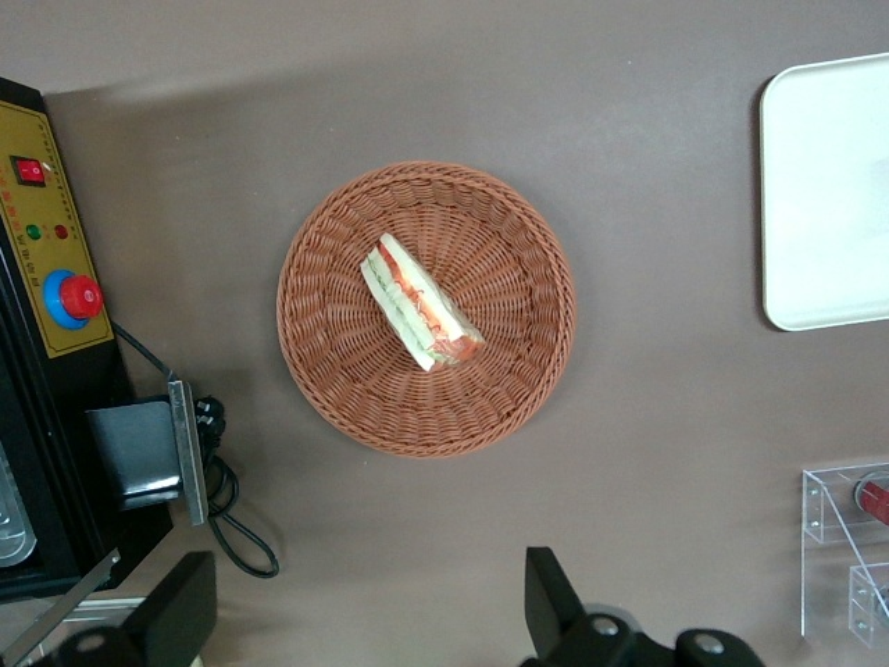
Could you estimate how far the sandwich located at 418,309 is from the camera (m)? about 0.476 metres
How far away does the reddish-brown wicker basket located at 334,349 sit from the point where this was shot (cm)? about 57.4 centimetres
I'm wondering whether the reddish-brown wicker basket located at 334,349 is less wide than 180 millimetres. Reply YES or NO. NO
